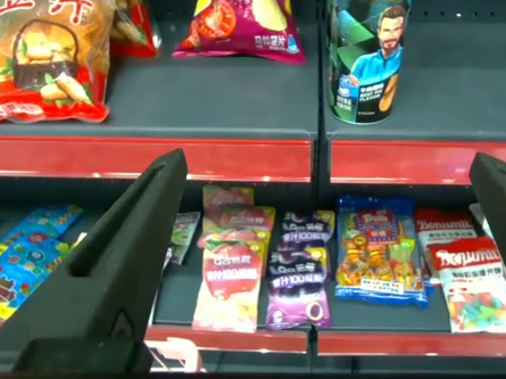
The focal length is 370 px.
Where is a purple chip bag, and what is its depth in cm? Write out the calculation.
Pixel: (297, 272)
Edges: (268, 290), (324, 290)
Size in the image = 324 − 268 = 56 px
Actual size ≈ 10.1 cm
Distance from the camera = focal length × actual size ÷ size in the image = 370 × 10.1 ÷ 56 = 66.7 cm
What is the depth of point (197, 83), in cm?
43.1
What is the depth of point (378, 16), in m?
0.297
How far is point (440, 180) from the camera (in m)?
0.355
